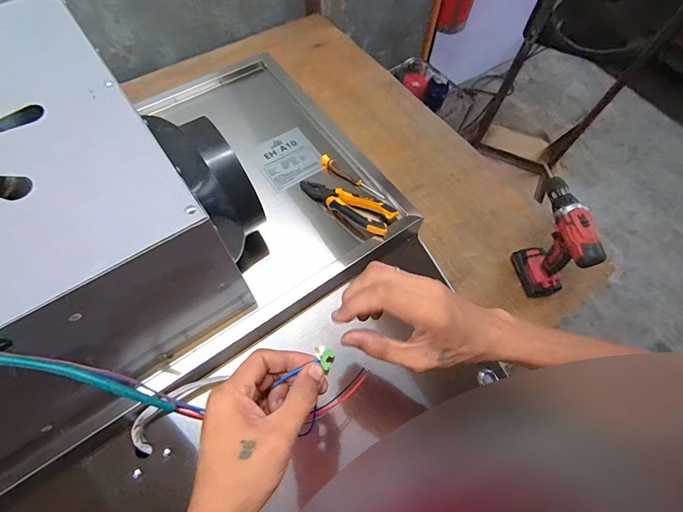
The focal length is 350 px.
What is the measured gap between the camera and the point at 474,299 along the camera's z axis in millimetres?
767

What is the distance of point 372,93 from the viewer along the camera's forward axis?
1093mm

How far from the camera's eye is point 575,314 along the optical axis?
1635mm

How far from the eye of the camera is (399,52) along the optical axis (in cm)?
152.2

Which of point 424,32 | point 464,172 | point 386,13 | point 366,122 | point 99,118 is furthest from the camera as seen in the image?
point 424,32

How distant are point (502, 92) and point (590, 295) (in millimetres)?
1149

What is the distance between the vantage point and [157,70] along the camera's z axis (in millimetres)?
1057

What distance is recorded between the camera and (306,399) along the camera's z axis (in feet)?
0.911

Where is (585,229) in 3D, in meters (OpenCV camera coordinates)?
(0.439, -0.048, 0.625)

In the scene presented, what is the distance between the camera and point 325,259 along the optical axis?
24.50 inches

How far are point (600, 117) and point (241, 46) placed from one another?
214.1 centimetres

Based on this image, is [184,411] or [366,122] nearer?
[184,411]

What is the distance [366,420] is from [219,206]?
2.055 ft

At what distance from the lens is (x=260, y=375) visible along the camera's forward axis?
28.5cm

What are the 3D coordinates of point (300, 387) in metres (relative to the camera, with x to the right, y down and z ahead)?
(-0.033, 0.106, 0.282)

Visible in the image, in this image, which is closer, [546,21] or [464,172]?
[464,172]

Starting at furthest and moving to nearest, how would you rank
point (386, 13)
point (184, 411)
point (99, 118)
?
point (386, 13), point (99, 118), point (184, 411)

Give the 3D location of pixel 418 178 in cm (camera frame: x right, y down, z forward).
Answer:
(20.3, -20.4, 92.2)

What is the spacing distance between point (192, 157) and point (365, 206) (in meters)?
0.264

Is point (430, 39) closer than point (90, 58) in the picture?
No

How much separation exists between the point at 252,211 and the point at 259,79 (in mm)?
407

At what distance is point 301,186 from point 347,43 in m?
0.865

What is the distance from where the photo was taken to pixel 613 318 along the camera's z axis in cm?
160.0
